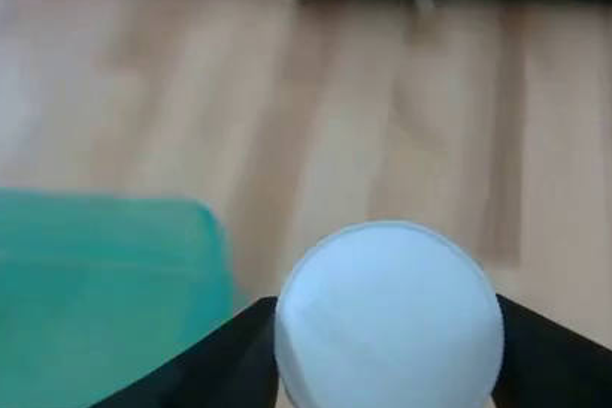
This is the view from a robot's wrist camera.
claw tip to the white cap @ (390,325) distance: 15 mm.
